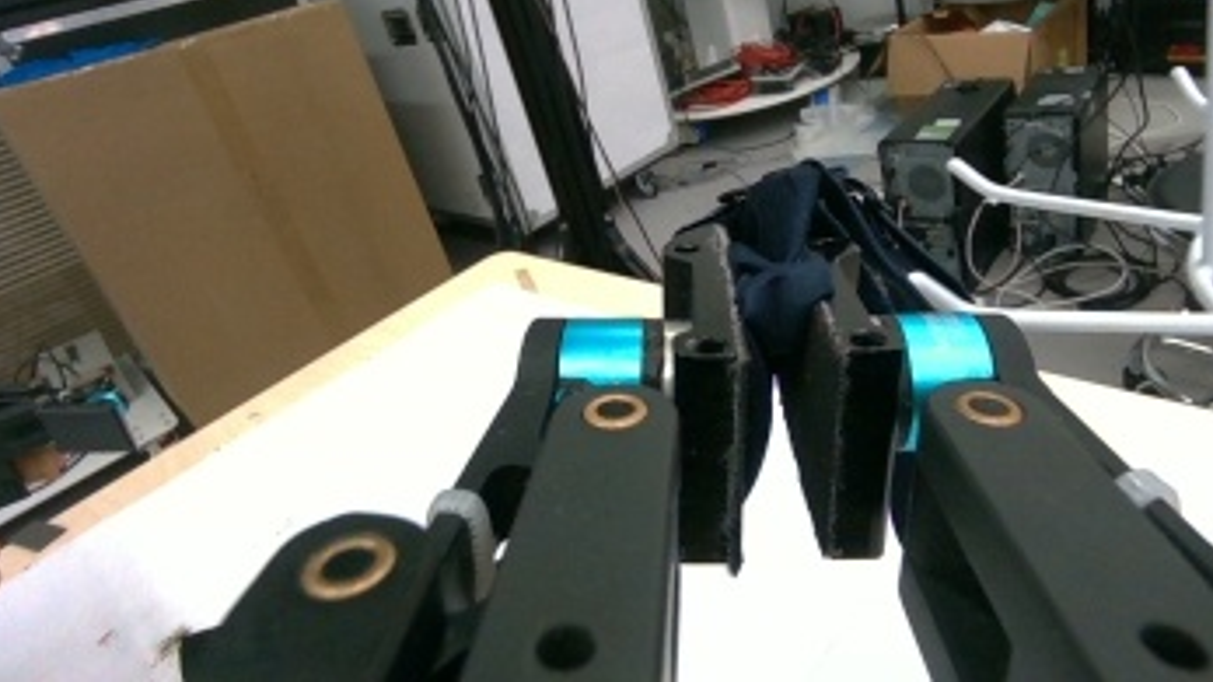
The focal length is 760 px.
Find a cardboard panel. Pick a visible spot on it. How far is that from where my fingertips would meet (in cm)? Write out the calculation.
Where the fingertips would meet: at (736, 305), depth: about 11.2 cm
Cardboard panel: at (197, 194), depth: about 169.3 cm
Forward = object depth - fingertip depth = 169.3 - 11.2 = 158.1 cm
Right of the fingertips: about -108.1 cm
Down from the fingertips: about -15.5 cm
Distance = sqrt(forward^2 + right^2 + down^2) = sqrt(158.1^2 + (-108.1)^2 + (-15.5)^2) = 192.1 cm
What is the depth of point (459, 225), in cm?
251.3
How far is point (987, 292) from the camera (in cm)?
166.3
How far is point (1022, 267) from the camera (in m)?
1.680
